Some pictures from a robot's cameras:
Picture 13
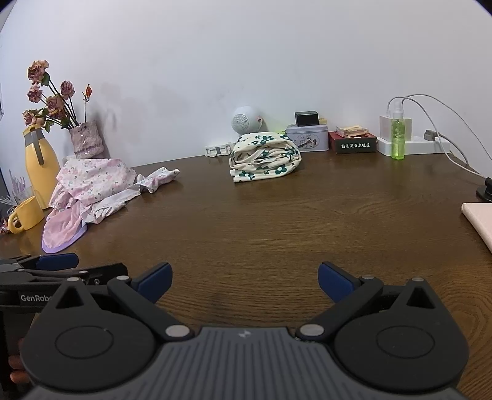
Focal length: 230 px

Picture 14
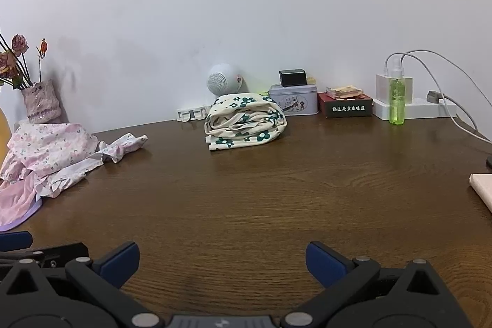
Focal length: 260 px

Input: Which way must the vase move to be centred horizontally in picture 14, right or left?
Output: right
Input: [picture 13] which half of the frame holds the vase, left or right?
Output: left
